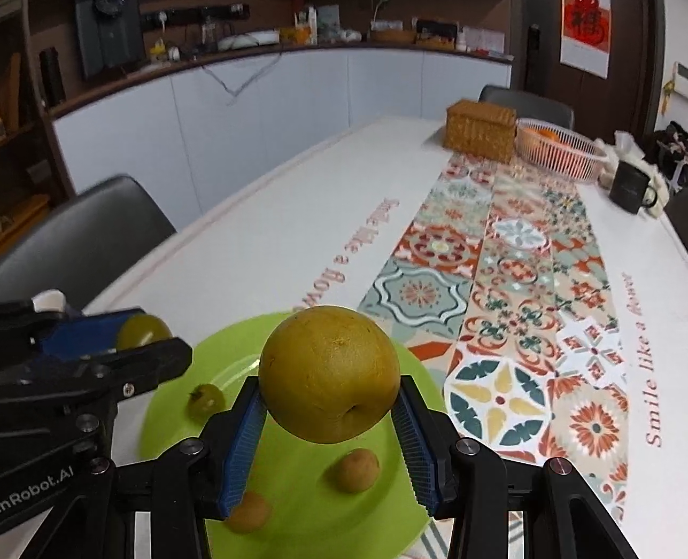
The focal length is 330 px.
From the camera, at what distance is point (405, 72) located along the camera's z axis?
59.14 inches

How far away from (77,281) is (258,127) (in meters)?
1.015

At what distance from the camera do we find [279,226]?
436mm

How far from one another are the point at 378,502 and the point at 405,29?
7.161ft

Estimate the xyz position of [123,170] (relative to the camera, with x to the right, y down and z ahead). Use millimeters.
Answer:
(-613, -317, 741)

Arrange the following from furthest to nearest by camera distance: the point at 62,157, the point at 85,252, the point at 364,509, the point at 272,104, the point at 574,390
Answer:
the point at 272,104 > the point at 62,157 > the point at 85,252 > the point at 574,390 > the point at 364,509

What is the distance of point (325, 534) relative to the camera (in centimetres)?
15.5

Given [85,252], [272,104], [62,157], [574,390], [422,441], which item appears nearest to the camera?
[422,441]

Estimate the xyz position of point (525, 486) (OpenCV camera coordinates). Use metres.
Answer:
(0.049, 0.053, 0.064)

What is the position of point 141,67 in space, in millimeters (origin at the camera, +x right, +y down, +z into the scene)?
(-785, -859, 923)

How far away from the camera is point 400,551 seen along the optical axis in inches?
5.39

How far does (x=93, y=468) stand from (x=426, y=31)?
2.106m

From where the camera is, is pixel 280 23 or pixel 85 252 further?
pixel 280 23

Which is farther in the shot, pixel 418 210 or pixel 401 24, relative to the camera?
pixel 401 24

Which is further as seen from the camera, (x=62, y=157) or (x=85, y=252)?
(x=62, y=157)

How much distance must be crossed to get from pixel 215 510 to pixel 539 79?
2329 millimetres

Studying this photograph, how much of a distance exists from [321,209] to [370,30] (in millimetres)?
1806

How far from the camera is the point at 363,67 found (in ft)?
5.164

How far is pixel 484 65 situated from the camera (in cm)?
130.0

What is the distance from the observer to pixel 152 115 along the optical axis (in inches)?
29.73

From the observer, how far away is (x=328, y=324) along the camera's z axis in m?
0.108

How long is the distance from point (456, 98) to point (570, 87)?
860 millimetres

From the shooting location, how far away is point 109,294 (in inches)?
13.20
